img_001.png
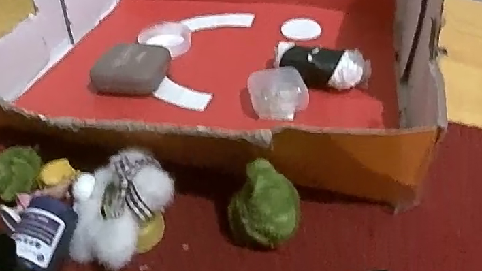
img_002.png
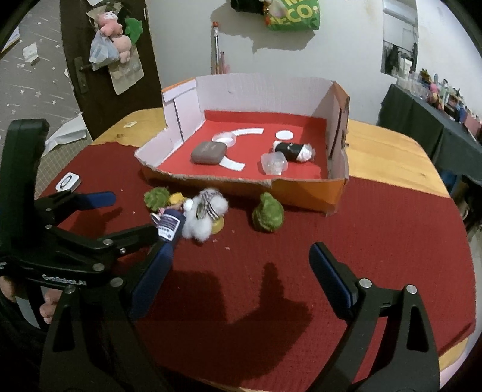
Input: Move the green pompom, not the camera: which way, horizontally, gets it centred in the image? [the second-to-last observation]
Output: right
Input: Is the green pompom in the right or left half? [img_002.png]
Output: left
